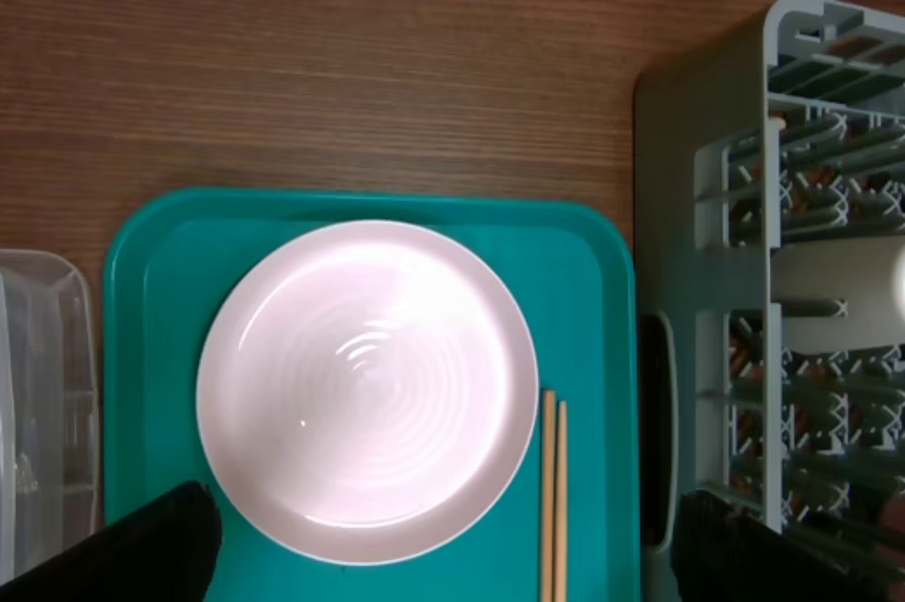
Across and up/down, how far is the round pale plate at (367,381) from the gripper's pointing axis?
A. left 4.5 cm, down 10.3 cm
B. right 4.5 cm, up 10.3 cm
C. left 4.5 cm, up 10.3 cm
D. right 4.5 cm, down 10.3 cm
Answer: A
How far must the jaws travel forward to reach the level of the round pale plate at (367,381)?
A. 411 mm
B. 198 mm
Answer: B
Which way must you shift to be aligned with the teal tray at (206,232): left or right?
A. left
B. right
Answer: A
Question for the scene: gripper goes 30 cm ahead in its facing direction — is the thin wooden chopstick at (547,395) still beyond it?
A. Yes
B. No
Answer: B
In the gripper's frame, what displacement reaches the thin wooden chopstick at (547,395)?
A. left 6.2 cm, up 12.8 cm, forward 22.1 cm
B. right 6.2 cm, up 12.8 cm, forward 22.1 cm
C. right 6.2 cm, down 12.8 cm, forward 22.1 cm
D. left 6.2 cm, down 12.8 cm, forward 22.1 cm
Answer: C
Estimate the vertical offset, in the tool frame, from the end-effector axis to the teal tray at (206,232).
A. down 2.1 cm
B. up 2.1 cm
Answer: A
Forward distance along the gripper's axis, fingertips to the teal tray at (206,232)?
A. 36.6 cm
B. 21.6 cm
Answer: B
